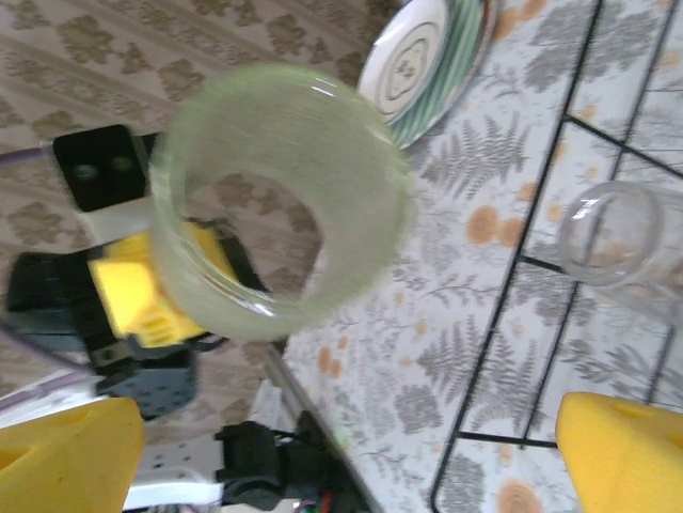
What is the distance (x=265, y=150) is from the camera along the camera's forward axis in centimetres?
11.1

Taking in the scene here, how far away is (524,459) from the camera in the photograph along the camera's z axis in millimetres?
324

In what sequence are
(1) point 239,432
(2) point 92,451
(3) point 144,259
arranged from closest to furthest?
1. (2) point 92,451
2. (3) point 144,259
3. (1) point 239,432

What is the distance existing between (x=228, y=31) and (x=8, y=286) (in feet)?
1.861

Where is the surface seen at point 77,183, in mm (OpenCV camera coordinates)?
(-138, -38, 214)

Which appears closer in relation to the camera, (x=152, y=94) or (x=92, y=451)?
(x=92, y=451)

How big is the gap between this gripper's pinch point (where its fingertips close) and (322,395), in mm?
547

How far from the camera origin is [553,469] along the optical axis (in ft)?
0.993

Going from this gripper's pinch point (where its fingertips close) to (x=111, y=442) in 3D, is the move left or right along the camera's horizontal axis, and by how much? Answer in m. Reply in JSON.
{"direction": "left", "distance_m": 0.048}

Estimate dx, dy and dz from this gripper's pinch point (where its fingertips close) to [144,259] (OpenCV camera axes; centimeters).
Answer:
(-8.0, -3.4, 7.1)

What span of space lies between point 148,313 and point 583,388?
294mm

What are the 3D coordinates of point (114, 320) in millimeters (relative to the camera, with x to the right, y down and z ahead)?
(-94, 26, 169)

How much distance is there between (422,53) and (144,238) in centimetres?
49.5

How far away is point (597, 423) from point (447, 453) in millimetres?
187

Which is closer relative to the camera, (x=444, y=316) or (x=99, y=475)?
(x=99, y=475)

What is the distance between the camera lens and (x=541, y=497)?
1.000ft

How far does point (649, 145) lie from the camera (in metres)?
0.301

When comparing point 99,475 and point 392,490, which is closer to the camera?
point 99,475

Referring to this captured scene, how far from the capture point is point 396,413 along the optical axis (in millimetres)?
466

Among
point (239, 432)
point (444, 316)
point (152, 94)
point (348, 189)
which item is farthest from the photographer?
point (152, 94)

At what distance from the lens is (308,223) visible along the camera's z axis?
81.1cm

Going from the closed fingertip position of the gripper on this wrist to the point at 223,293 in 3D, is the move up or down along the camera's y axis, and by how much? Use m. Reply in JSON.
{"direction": "up", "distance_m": 0.028}

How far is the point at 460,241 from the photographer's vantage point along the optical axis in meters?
0.445

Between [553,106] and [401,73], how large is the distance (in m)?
0.269

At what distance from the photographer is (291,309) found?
8.8cm

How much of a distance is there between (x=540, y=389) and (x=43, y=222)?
0.704 m

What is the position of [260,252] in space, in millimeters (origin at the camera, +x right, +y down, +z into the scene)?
(-157, -6, 784)
